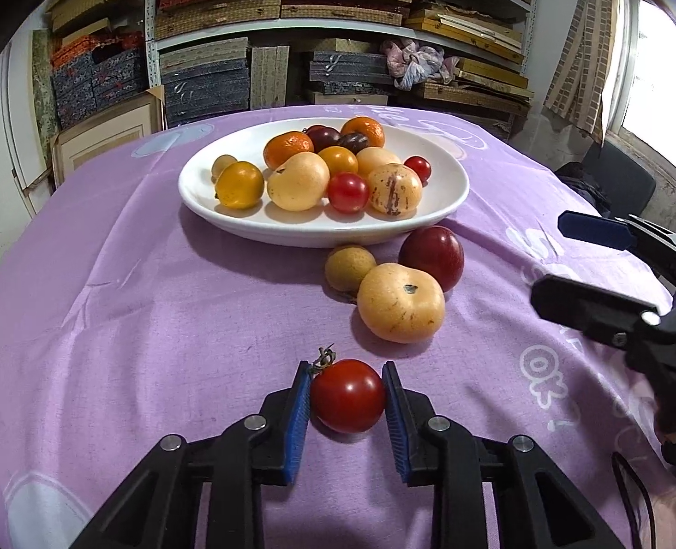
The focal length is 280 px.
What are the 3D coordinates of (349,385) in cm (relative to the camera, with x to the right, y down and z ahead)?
(0.4, 4.1, 9.9)

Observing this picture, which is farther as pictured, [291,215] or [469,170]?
[469,170]

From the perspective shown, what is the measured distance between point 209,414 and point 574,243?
37.0 centimetres

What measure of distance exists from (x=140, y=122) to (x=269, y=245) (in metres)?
1.20

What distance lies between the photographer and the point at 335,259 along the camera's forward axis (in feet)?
0.51

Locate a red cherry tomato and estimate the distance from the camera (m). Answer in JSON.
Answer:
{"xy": [347, 395], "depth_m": 0.097}

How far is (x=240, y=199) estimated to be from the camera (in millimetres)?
196

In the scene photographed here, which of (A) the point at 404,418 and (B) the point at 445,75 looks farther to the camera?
(B) the point at 445,75

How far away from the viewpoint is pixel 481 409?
0.12 meters

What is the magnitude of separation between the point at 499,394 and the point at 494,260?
0.372 feet

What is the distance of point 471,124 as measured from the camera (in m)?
0.58

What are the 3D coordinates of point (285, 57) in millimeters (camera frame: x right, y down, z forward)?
(-235, -957, 966)

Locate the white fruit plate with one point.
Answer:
[443,200]

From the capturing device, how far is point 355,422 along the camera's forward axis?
0.10 meters

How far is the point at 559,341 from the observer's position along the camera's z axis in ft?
0.47

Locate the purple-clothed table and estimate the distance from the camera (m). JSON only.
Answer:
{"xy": [115, 316], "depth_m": 0.145}

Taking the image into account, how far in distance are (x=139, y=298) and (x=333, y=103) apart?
1.27m

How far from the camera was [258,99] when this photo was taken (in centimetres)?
107.5

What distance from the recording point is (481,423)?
0.11m

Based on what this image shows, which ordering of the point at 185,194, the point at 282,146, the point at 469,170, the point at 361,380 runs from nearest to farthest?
the point at 361,380, the point at 185,194, the point at 282,146, the point at 469,170
